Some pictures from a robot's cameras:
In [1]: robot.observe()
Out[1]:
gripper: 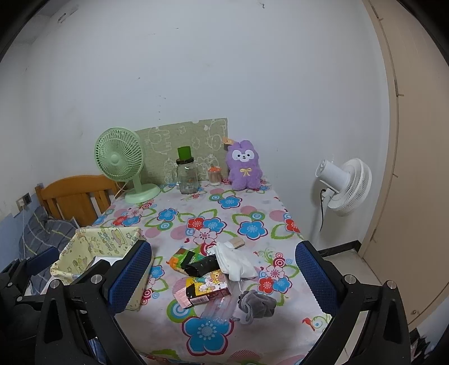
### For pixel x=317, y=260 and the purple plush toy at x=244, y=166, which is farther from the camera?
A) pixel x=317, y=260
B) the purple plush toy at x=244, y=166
B

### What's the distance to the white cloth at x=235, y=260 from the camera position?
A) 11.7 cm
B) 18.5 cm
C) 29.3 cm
C

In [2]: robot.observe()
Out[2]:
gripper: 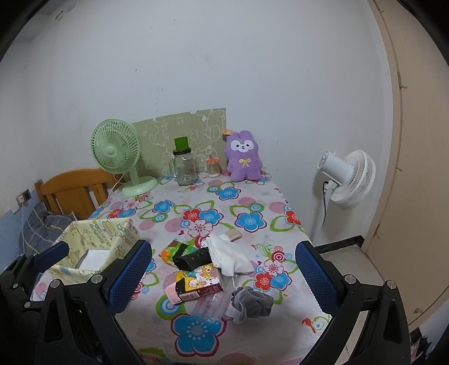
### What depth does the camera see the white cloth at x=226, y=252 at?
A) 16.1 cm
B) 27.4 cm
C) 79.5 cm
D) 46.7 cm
B

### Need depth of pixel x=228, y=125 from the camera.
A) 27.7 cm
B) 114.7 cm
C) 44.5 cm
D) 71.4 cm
D

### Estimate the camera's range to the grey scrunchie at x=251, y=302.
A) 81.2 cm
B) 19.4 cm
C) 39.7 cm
B

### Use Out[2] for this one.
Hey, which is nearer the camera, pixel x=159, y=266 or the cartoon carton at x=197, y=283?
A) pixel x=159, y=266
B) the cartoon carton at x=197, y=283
B

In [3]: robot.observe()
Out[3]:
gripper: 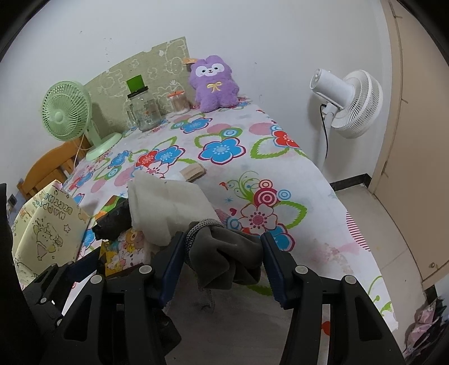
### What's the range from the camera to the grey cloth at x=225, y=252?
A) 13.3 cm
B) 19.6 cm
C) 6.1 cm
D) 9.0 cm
D

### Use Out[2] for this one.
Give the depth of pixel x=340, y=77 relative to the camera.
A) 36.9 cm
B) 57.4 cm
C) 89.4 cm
B

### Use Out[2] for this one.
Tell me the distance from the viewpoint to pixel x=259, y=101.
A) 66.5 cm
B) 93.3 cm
A

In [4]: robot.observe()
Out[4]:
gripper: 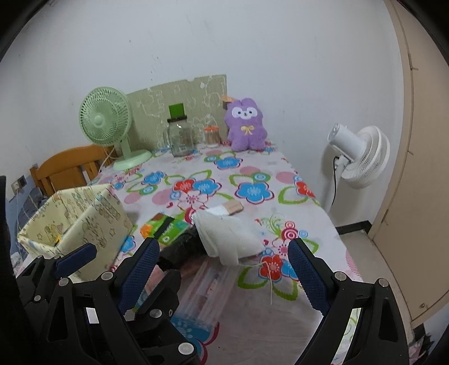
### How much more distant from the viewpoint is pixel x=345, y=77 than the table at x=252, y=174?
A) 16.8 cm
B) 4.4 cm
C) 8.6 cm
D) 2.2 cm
C

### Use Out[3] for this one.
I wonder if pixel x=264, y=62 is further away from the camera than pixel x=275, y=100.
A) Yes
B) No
B

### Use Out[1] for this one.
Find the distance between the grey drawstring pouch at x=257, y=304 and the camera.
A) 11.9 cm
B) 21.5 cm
B

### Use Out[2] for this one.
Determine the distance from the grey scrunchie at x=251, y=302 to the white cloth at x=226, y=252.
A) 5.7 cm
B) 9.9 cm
B

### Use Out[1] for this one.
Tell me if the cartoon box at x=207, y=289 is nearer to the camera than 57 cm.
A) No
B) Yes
B

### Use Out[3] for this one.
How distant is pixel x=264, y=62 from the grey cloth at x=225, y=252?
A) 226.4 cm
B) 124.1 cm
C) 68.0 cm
C

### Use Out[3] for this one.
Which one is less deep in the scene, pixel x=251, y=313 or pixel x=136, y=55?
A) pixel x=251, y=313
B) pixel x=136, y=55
A

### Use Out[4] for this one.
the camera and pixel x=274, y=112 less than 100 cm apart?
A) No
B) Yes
B

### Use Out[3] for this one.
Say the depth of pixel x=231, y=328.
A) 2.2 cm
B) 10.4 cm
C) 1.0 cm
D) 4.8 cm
B

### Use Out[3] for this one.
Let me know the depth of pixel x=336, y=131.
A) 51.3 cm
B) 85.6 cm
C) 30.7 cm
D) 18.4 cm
A

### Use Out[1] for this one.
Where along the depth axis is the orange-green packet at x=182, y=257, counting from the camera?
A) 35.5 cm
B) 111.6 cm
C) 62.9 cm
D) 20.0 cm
A

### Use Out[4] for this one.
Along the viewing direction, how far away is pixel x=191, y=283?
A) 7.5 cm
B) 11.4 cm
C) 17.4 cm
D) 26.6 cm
C

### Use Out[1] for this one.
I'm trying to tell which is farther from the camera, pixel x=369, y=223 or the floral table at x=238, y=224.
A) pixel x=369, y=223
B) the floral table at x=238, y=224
A

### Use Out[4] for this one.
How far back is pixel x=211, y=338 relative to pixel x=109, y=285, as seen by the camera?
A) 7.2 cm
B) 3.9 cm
A

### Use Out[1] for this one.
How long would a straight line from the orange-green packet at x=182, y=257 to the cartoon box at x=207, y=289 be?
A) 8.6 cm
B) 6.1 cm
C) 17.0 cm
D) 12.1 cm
D

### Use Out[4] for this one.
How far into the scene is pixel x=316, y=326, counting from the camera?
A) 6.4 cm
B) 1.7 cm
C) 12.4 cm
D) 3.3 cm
C

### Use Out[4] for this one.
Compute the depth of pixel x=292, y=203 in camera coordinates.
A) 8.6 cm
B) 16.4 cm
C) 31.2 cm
C

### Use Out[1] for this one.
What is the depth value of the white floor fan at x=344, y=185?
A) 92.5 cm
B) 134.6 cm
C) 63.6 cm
C

